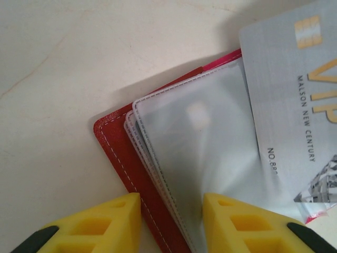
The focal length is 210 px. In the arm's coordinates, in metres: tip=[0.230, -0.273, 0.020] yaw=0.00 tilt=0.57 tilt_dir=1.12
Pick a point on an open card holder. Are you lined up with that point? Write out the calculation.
Open card holder: pixel (119, 152)
Going straight down, the gripper lands at: (172, 203)
Gap right in the picture ≈ -0.023 m
Gap up in the picture ≈ 0.024 m
Picture right, in the arm's axes = (cos(yaw), sin(yaw)) = (cos(0.00), sin(0.00)) = (1.000, 0.000)
Picture up, in the arm's axes = (-sin(yaw), cos(yaw)) = (0.000, 1.000)
Move = gap right × picture right + gap up × picture up = -0.023 × (1.000, 0.000) + 0.024 × (0.000, 1.000) = (-0.023, 0.024) m
Target = tip + move = (0.230, -0.273) + (-0.023, 0.024) = (0.207, -0.249) m
Distance to move = √((-0.023)² + 0.024²) = 0.033 m
Lined up (within 0.02 m)? 0.033 ≥ 0.02, so no
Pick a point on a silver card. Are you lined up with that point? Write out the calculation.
Silver card: pixel (284, 105)
Going straight down, the gripper lands at: (172, 203)
Gap right in the picture ≈ 0.047 m
Gap up in the picture ≈ 0.043 m
Picture right, in the arm's axes = (cos(yaw), sin(yaw)) = (cos(0.00), sin(0.00)) = (1.000, 0.000)
Picture up, in the arm's axes = (-sin(yaw), cos(yaw)) = (0.000, 1.000)
Move = gap right × picture right + gap up × picture up = 0.047 × (1.000, 0.000) + 0.043 × (0.000, 1.000) = (0.047, 0.043) m
Target = tip + move = (0.230, -0.273) + (0.047, 0.043) = (0.277, -0.230) m
Distance to move = √(0.047² + 0.043²) = 0.064 m
Lined up (within 0.02 m)? 0.064 ≥ 0.02, so no
